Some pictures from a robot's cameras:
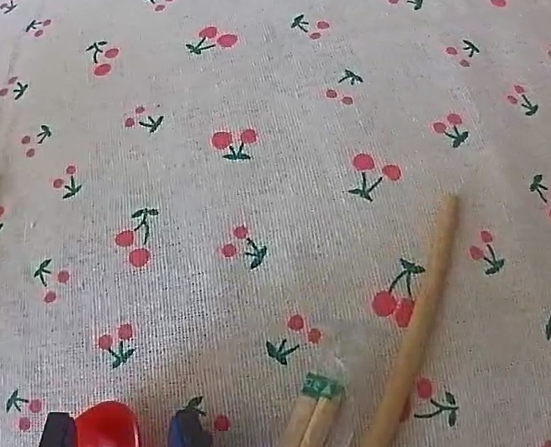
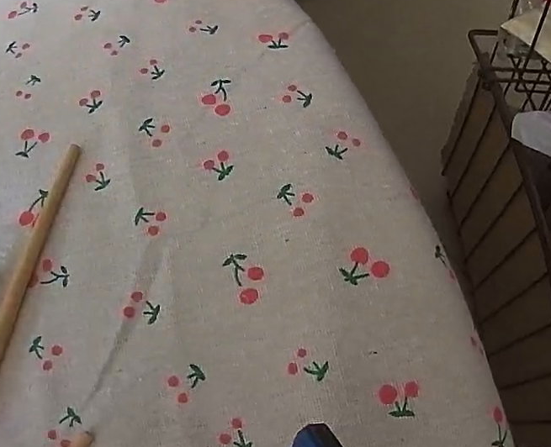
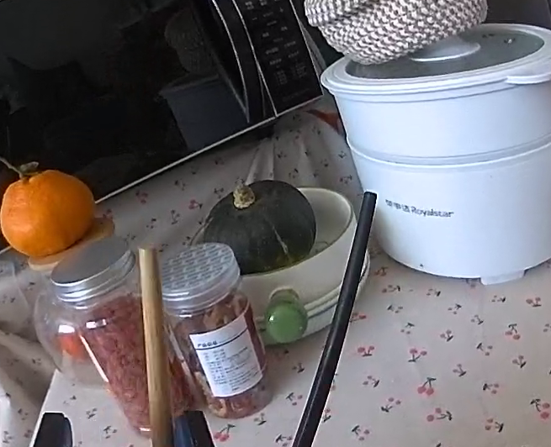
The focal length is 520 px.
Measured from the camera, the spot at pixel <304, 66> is 619 mm away.
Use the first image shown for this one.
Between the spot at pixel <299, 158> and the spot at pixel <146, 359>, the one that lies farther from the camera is the spot at pixel <299, 158>.
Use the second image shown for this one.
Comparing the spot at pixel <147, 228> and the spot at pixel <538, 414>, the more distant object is the spot at pixel <538, 414>.
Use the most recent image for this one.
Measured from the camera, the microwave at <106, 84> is 506 mm away.
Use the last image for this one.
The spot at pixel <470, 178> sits 380 mm from the camera.
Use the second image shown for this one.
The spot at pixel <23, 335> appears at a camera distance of 169 mm.
